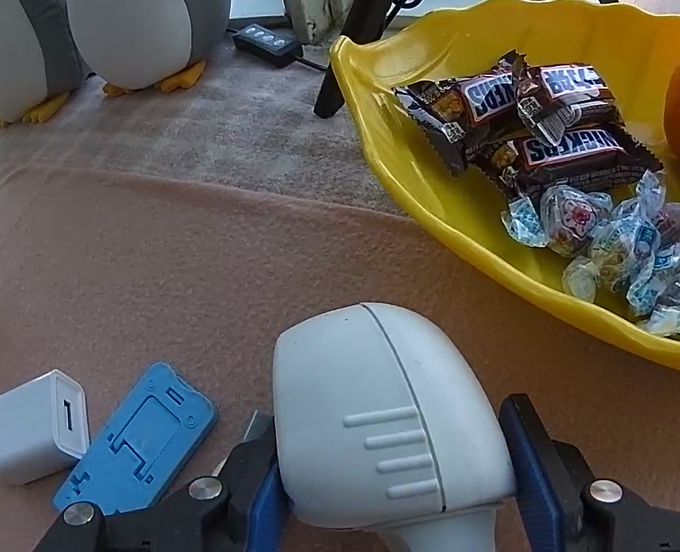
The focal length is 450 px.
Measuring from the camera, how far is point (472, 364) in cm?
14.2

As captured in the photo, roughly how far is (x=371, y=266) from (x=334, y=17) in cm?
22.1

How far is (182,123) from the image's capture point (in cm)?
26.2

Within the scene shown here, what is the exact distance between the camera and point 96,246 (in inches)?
8.34

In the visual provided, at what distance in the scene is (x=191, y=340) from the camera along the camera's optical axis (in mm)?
169

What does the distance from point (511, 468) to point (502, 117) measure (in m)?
0.14

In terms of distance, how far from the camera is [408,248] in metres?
0.17

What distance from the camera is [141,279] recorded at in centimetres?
19.2

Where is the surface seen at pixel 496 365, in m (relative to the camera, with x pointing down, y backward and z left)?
(0.030, -0.140, -0.051)

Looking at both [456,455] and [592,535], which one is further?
[456,455]

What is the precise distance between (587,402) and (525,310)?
40 mm

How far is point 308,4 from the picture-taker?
271 millimetres

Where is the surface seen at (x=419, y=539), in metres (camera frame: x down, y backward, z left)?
(0.055, -0.081, -0.015)

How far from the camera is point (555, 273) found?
0.14 meters

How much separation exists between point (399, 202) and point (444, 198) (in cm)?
4.3

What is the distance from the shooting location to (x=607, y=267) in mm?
120

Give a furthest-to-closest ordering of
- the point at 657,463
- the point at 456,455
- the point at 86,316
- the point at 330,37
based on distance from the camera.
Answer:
the point at 330,37 → the point at 86,316 → the point at 657,463 → the point at 456,455

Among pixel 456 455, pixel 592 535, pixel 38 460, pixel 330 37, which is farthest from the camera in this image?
pixel 330 37

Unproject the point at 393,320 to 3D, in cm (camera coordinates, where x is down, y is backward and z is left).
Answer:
(1.0, -10.4, -1.2)

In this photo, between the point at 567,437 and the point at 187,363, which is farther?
the point at 187,363

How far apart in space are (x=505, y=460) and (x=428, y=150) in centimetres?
12.1

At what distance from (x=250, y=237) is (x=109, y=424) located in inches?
3.84
